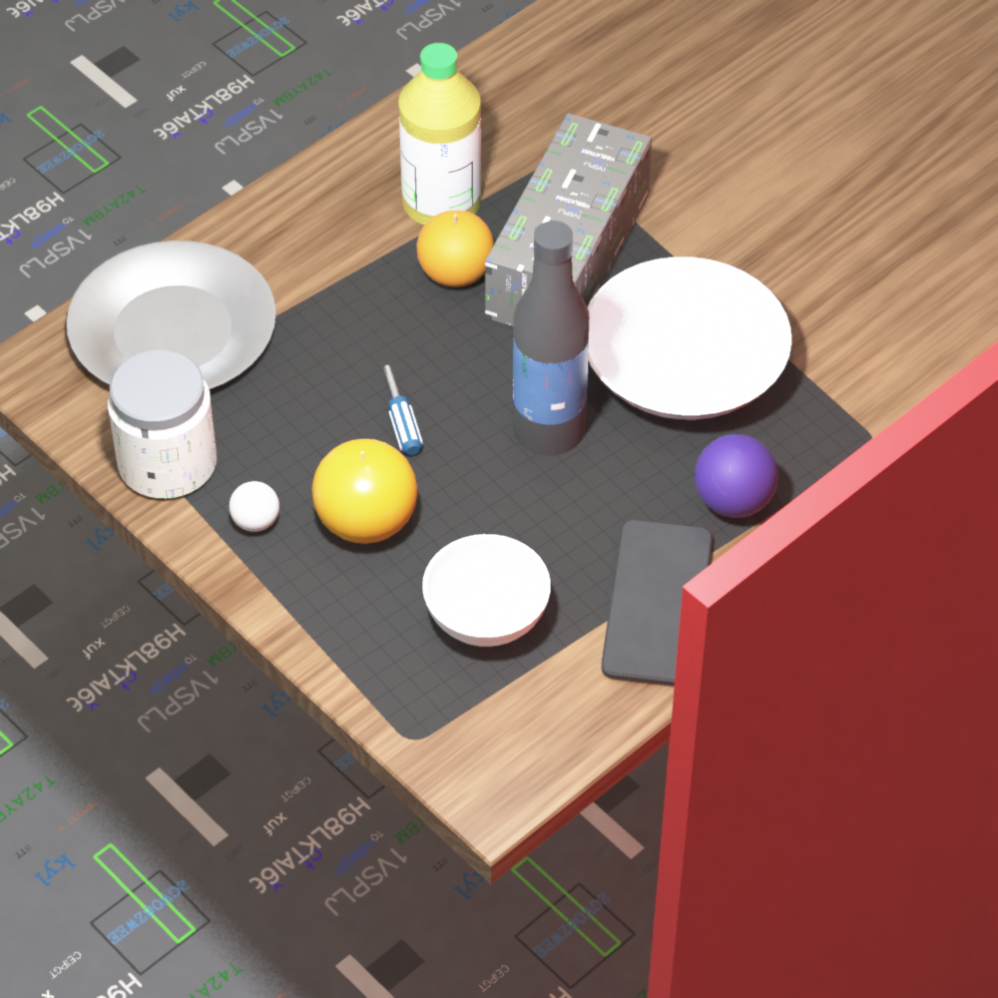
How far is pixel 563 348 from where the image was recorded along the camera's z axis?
2.277 meters

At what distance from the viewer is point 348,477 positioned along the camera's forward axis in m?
2.271

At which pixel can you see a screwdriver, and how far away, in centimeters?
(402,418), 238.1 centimeters

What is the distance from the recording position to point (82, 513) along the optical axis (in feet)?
10.491

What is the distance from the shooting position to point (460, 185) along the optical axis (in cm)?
250.2

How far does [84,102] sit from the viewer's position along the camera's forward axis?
359.5cm

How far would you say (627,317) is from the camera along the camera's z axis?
245.2 centimetres

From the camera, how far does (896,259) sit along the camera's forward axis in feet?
8.252

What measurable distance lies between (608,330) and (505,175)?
0.723 ft

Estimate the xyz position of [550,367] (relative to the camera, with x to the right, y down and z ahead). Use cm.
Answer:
(4.1, -10.4, 229.3)

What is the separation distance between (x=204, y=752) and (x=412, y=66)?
3.416 feet

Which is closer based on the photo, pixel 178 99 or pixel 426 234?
pixel 426 234

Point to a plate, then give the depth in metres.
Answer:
(173,309), 2.473 metres

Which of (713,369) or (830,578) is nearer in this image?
(830,578)

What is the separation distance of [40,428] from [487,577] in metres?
0.402

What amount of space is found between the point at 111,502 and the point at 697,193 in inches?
23.60

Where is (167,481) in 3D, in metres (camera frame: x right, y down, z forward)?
(-0.266, -0.014, 2.328)

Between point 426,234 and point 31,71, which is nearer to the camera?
point 426,234

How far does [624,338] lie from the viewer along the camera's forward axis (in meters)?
2.446
